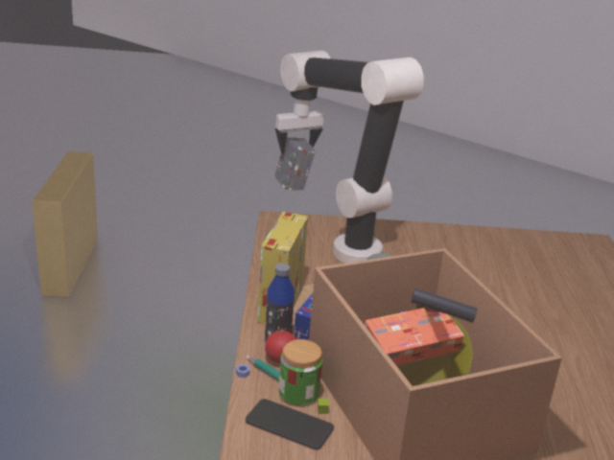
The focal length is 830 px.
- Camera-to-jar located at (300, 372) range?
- 1.58 metres
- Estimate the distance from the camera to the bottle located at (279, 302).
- 1.73 metres
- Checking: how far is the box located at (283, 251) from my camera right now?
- 1.76 metres
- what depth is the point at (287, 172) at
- 2.33 metres
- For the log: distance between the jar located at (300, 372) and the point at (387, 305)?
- 0.29 metres
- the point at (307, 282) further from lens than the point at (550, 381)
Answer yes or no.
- Yes
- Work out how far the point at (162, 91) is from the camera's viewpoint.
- 5.33 metres
